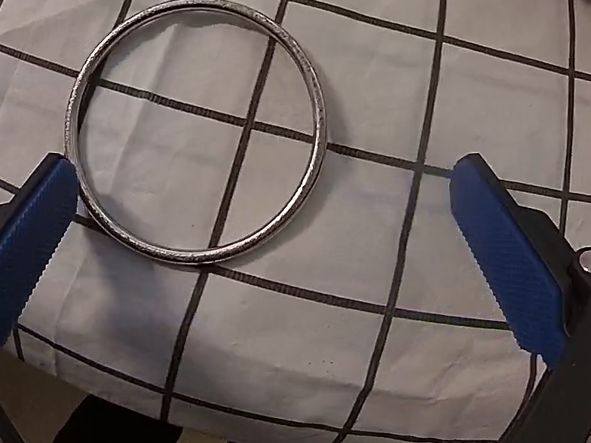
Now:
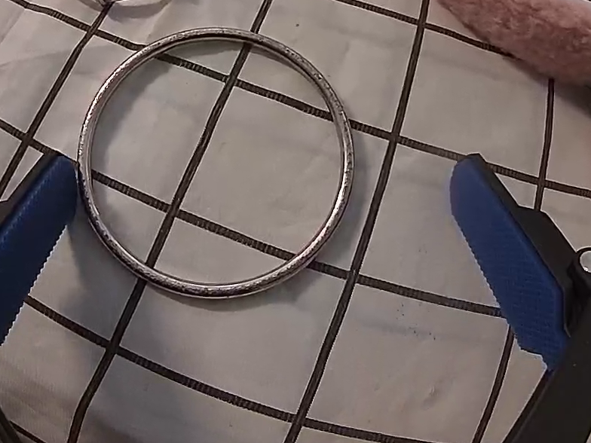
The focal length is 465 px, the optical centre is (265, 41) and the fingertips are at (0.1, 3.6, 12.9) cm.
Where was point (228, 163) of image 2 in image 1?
[295, 72]
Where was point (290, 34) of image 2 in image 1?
out of view
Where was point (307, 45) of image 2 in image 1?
out of view
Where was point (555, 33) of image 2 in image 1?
out of view
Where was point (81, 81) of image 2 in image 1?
[142, 17]
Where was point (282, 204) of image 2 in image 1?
[350, 104]
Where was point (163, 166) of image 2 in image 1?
[232, 85]
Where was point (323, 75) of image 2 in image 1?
out of view
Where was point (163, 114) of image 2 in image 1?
[225, 39]
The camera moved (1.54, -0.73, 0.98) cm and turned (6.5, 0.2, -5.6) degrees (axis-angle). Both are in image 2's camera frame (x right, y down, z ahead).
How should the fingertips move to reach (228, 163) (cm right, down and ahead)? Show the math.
In image 1: (295, 72)
Lens distortion: small
Without the rotation = (295, 72) rotated by (-6.5, -0.2, 5.6) degrees = (288, 128)
Shift in x = 288 - 228 = 60 px
Pixels from centre = 288 - 265 = 23 px
Depth = (focal length * move right - pixels from centre * move ahead) / shift = (465 * 1.54 - 23 * 0.98) / 60 = (716.1 - 22.54) / 60 = 693.56 / 60 = 11.6 cm
Right of the camera = (x - centre x) * depth / focal length = (228 - 265) * 11.6 / 465 = -0.9 cm
Down from the camera = (y - centre y) * depth / focal length = (163 - 41) * 11.6 / 465 = 3.0 cm
Offset = (right, down, depth) - fingertips = (-0.9, 3.0, 11.6) - (0.1, 3.6, 12.9) = (-1.0, -0.6, -1.3) cm
Would the fingertips close on that exact spot? yes
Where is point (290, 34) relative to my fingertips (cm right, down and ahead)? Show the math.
In image 1: out of view, so can't triangulate
Depth: about 13.6 cm
Right of the camera = (x - centre x) * depth / focal length = (290 - 265) * 13.6 / 465 = 0.7 cm
Down from the camera = (y - centre y) * depth / focal length = (34 - 41) * 13.6 / 465 = -0.2 cm
Offset = (right, down, depth) - fingertips = (0.7, -0.2, 13.6) - (0.1, 3.6, 12.9) = (0.6, -3.8, 0.7) cm
Would the fingertips close on that exact spot? no
